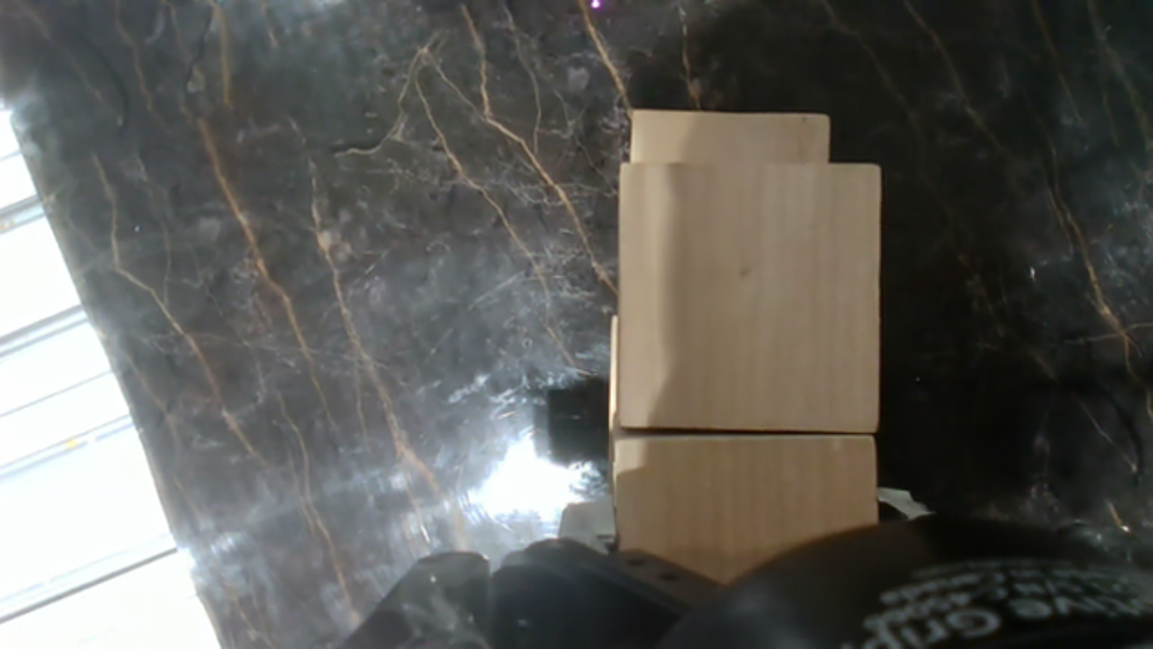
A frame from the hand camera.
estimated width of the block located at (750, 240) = 5.7 centimeters
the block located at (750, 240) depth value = 18.3 centimeters
